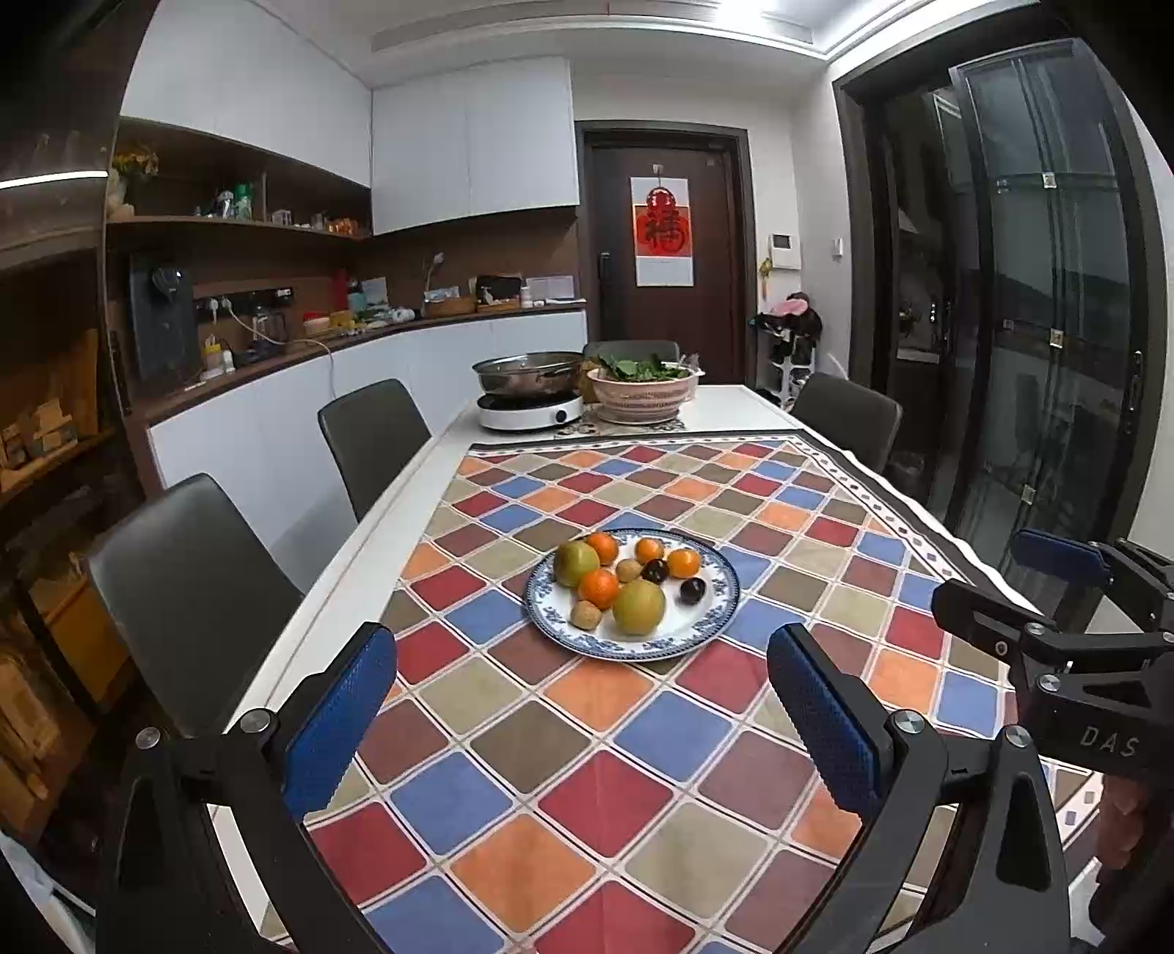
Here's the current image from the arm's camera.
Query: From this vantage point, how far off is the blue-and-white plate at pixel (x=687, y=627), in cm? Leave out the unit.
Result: 39.3
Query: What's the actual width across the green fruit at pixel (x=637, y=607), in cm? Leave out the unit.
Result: 4.4
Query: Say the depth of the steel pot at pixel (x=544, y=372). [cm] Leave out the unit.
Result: 88.6
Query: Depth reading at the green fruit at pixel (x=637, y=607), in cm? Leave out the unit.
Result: 38.3
